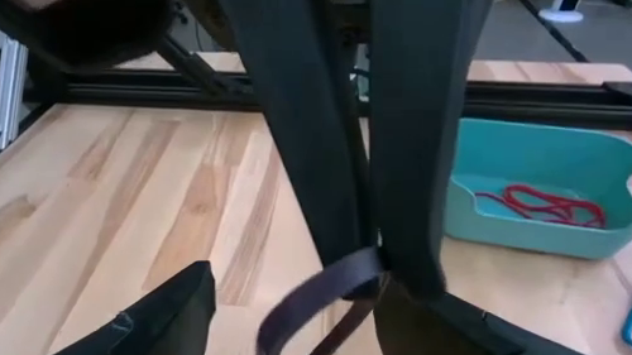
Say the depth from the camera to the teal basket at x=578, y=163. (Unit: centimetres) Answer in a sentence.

The depth is 35.1 centimeters.

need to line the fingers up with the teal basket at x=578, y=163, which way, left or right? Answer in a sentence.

For the teal basket at x=578, y=163, it's right.

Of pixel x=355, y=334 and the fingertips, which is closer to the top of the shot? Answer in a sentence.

The fingertips are closer to the top edge than pixel x=355, y=334.

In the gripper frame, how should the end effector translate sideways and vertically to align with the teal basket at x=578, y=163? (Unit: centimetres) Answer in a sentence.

It's 26.4 centimeters right and 2.9 centimeters down.

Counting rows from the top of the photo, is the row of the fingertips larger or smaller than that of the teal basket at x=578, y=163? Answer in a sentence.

The row number is larger for the fingertips.

